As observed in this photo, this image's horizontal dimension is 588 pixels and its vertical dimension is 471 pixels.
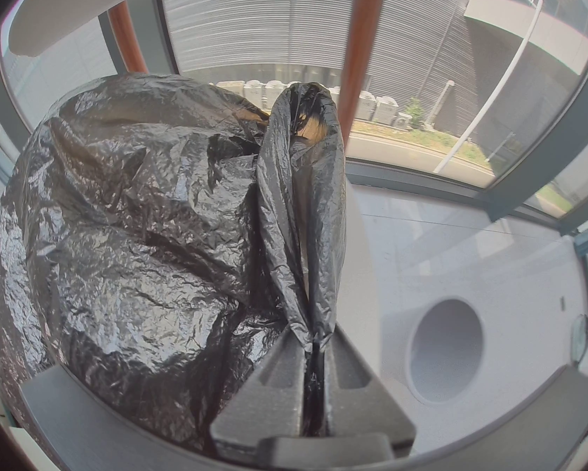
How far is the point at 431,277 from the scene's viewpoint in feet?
1.765

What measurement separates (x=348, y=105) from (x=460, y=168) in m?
0.816

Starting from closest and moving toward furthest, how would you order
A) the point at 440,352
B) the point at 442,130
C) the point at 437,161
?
the point at 440,352 → the point at 442,130 → the point at 437,161

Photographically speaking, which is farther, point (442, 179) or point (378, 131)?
point (442, 179)

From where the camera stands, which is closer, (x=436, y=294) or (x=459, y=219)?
(x=436, y=294)

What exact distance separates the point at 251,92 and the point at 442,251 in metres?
0.888

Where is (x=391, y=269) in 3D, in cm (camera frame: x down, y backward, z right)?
(11.6, -55.2, 32.2)

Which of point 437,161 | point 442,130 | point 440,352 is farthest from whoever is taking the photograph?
point 437,161

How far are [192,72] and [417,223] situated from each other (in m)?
0.958

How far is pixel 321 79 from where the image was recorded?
1.367 ft

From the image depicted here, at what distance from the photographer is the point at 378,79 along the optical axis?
1.260ft

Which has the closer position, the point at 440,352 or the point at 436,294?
the point at 440,352

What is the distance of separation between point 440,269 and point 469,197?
17.10 inches

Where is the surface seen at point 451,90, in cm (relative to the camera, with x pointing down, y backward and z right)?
(-44.7, -33.8, 48.0)

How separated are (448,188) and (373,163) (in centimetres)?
38.5

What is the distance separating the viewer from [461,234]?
608 mm

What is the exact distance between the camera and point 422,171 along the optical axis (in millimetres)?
662

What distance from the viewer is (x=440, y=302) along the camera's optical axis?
0.286 m

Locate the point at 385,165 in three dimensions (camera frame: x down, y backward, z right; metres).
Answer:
(-0.287, -0.665, 0.374)

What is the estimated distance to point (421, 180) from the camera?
64.5 cm

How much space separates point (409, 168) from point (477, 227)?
462 mm

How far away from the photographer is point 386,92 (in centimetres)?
41.6

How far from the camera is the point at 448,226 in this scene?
622 millimetres
